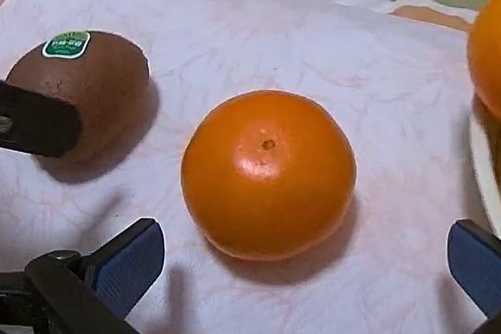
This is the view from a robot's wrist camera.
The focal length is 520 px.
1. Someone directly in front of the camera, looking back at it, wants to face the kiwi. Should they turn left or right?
right
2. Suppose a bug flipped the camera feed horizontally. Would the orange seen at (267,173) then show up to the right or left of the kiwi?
left
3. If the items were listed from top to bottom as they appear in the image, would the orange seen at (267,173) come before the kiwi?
no
